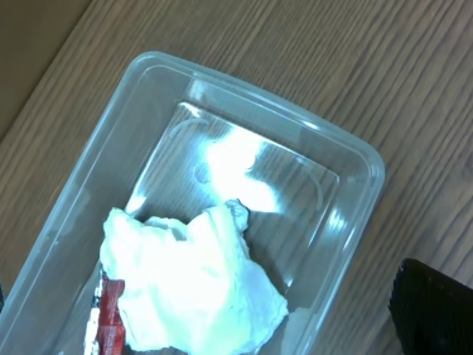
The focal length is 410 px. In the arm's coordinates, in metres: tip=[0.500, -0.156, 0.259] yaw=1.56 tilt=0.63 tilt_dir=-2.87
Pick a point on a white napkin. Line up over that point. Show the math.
White napkin: at (202, 302)
Going straight down, the gripper lands at: (255, 224)
Offset right in the image ≈ -0.039 m
Offset up in the image ≈ -0.057 m
Image right, in the arm's axes = (cos(yaw), sin(yaw)) = (cos(1.56), sin(1.56)) = (0.011, 1.000)
Image up, in the arm's axes = (-sin(yaw), cos(yaw)) = (-1.000, 0.011)
Move = offset right × image right + offset up × image up = -0.039 × (0.011, 1.000) + (-0.057) × (-1.000, 0.011) = (0.057, -0.040) m
New position = tip + move = (0.500, -0.156) + (0.057, -0.040) = (0.557, -0.196) m
Length of the move = √(0.057² + (-0.040)²) = 0.070 m
Already lined up (within 0.02 m)? 0.070 ≥ 0.02, so no
